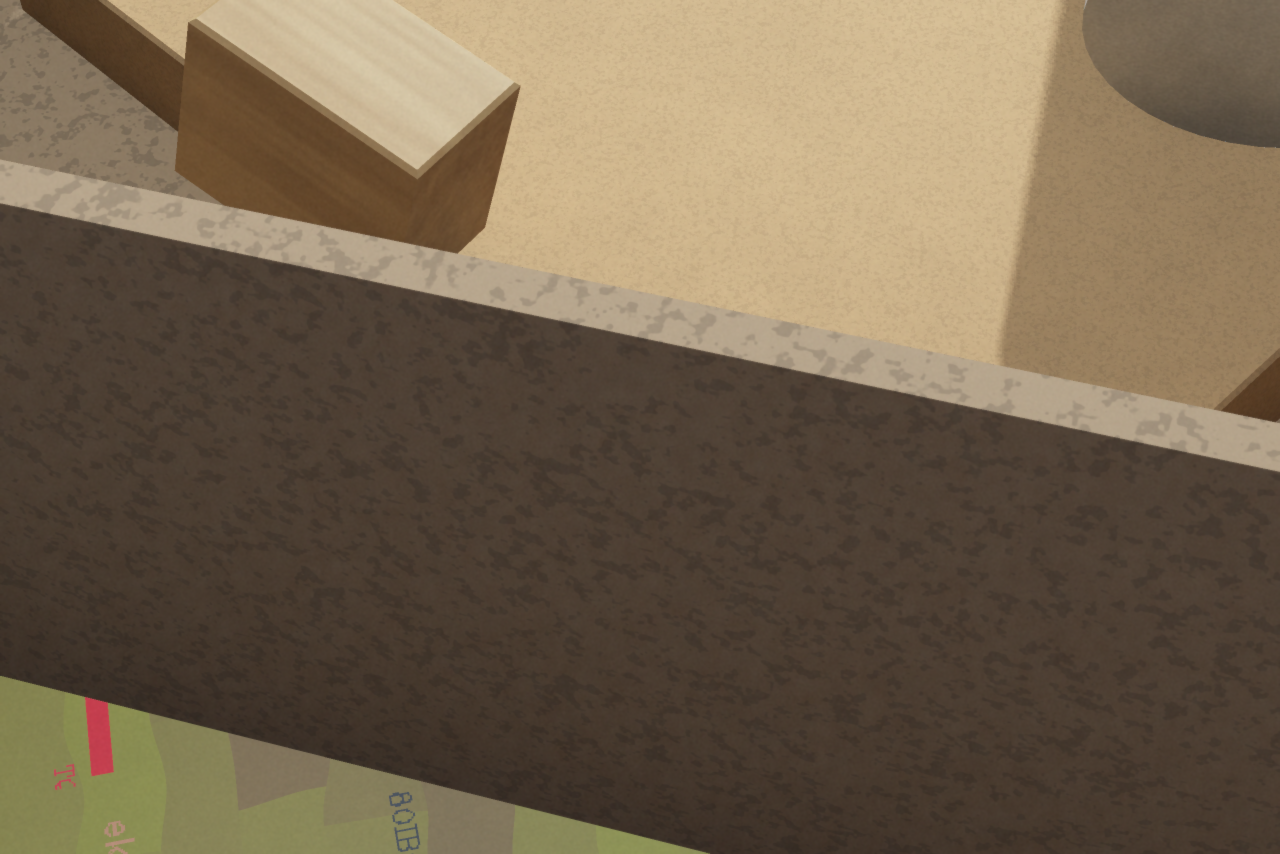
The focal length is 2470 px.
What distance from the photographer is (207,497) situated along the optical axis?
0.344 meters

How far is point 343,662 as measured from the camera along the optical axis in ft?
1.210

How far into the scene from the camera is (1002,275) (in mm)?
418

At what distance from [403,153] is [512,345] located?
86 millimetres

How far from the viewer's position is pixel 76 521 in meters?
0.359

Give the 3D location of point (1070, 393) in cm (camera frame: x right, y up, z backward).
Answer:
(4.9, 0.4, -28.2)

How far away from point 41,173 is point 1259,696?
16.5 cm

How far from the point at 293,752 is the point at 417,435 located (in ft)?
0.315

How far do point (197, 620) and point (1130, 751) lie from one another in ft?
0.458

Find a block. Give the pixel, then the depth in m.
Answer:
(343,118), 0.376 m

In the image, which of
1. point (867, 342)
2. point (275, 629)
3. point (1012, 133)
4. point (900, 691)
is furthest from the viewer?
point (1012, 133)

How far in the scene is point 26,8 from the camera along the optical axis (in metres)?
0.498

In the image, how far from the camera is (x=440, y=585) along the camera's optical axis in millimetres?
344

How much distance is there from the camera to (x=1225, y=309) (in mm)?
412

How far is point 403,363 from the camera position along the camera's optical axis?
0.307m

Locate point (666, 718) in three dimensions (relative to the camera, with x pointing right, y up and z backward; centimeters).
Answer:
(0.4, -4.2, -35.4)

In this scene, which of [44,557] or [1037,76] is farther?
[1037,76]

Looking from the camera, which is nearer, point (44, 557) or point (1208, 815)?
point (1208, 815)
